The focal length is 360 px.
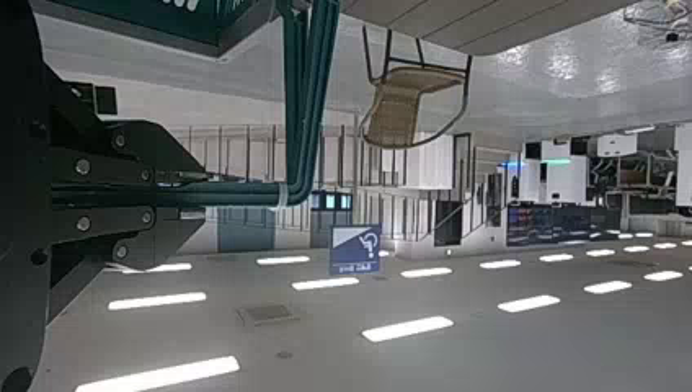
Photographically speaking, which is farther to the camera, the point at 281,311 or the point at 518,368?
the point at 281,311

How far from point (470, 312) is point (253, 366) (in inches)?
115.51

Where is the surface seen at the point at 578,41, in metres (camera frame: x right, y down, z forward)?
(1.542, -1.064, 2.352)

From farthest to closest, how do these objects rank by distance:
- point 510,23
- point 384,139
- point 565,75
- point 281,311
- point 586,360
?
point 281,311
point 586,360
point 565,75
point 384,139
point 510,23

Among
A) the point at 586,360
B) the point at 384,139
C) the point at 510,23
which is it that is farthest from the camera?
the point at 586,360

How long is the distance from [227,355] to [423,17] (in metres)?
3.86

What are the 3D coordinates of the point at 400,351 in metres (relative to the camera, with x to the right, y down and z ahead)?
(0.556, 1.619, 3.757)

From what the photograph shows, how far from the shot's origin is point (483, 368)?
344.8 cm

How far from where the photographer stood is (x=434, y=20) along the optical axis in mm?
584

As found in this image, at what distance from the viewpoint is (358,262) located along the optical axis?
4.20 meters

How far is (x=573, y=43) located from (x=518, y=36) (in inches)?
89.03

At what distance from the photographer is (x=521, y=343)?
3.93 metres

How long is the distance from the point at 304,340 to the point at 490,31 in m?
3.92

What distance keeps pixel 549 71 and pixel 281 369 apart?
3559 mm

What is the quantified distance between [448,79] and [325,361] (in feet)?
9.53

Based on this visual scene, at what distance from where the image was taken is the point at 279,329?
429.5cm

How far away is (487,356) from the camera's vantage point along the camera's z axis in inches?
144.16

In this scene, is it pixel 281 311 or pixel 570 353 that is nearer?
pixel 570 353

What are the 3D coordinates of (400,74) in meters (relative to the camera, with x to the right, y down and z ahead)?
(0.265, -0.638, 1.791)

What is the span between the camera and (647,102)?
3.57 meters

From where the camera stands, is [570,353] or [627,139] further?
[627,139]

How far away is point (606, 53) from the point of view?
2506 millimetres

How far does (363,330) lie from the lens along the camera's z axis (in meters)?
4.24
